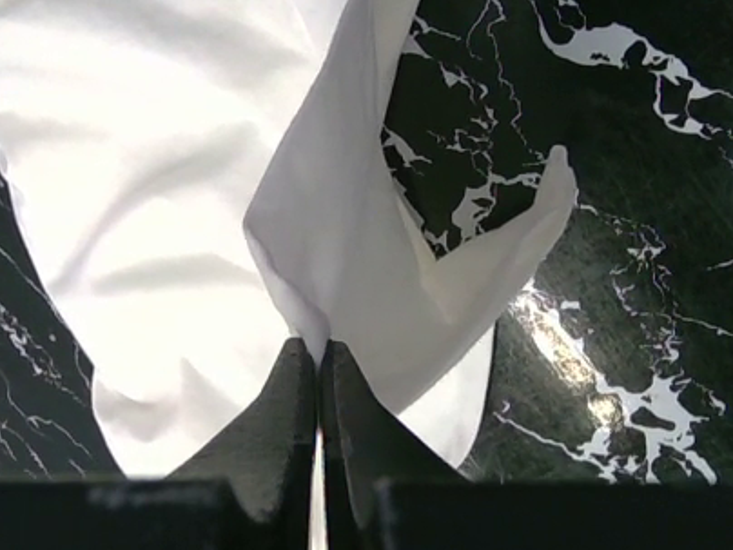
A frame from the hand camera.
Looking at this photo, what's the depth of the spot at x=494, y=396? Report lengths in cm. The spot at x=494, y=396 has a depth from the camera of 33.7 cm.
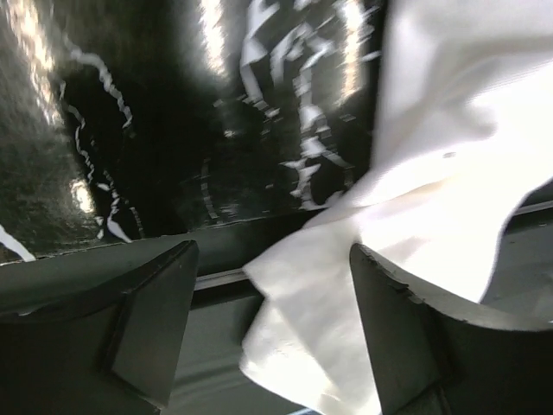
Looking at this photo, what's the depth of the spot at x=242, y=108? Report lengths in cm. The spot at x=242, y=108 has a depth from the camera of 12.0 cm.
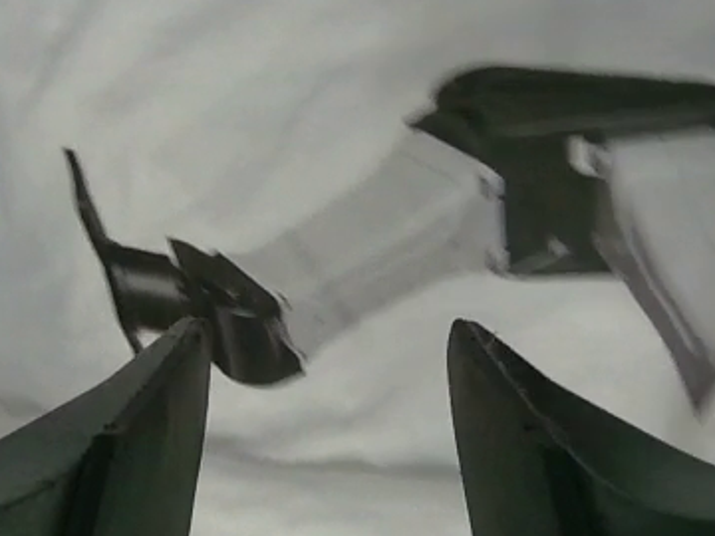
Looking at this photo, what's the depth of the spot at x=418, y=118? Report lengths in cm. The spot at x=418, y=118 has a depth from the camera of 21.5 cm.
